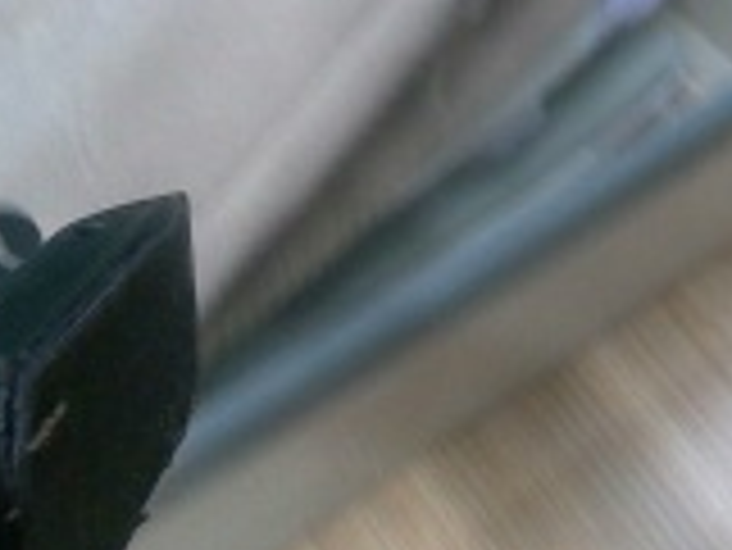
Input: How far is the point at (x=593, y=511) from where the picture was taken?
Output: About 22.3 cm.
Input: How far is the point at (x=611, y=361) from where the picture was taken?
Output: About 23.9 cm.
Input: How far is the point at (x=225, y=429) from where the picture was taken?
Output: About 15.3 cm.
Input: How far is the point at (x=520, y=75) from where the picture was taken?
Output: About 20.7 cm.
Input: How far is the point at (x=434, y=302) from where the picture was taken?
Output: About 15.8 cm.
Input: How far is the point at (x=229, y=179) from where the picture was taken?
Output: About 17.1 cm.
